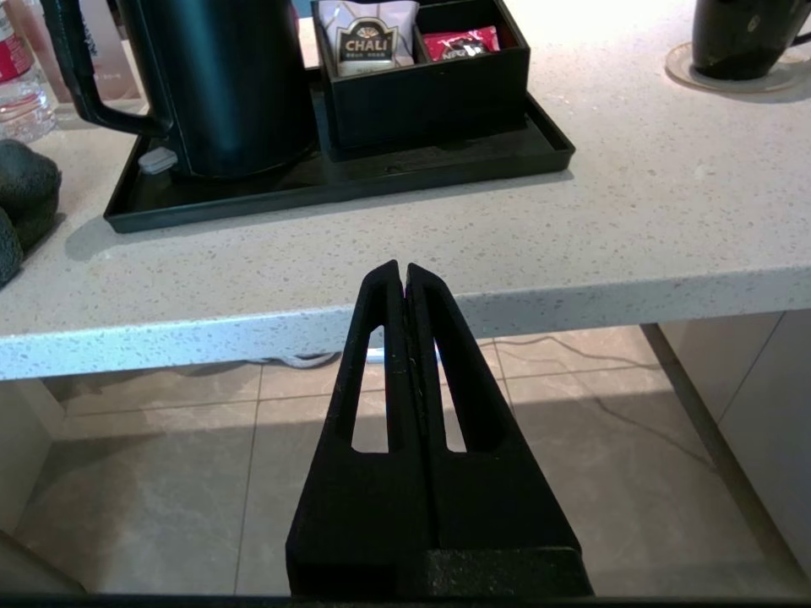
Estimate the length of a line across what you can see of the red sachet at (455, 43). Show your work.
Real size ~ 6.3 cm
Opposite edges: (427, 48), (496, 38)
Apparent size = sqrt((496 - 427)**2 + (48 - 38)**2) = 70 px
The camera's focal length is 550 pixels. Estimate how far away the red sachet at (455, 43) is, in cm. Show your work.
Distance from the camera = focal length * real size / apparent size = 550 * 6.3 / 70 = 49.5 cm
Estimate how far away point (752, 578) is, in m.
1.008
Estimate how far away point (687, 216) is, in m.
0.377
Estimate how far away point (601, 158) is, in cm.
43.9
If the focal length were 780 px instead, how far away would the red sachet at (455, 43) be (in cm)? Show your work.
Distance from the camera = focal length * real size / apparent size = 780 * 6.3 / 70 = 70.2 cm
